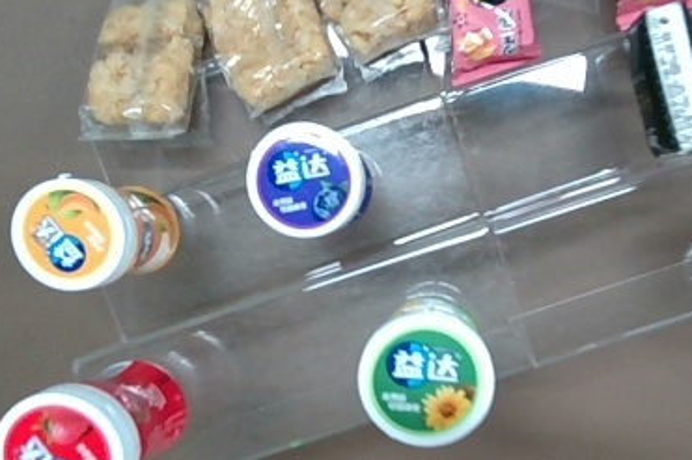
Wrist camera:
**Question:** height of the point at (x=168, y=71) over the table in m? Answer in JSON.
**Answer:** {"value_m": 0.051}

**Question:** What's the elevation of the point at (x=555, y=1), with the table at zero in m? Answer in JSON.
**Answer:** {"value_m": 0.000}

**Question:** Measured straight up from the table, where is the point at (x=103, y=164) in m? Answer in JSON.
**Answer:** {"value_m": 0.000}

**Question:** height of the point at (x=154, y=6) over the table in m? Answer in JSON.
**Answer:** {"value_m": 0.024}

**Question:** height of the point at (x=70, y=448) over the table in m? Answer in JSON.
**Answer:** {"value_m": 0.232}

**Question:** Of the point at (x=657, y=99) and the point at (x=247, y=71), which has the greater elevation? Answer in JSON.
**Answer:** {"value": "point at (x=657, y=99)"}

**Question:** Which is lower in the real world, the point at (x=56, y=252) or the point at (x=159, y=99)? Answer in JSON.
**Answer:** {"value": "point at (x=159, y=99)"}

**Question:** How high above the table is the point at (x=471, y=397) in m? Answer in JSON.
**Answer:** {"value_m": 0.230}

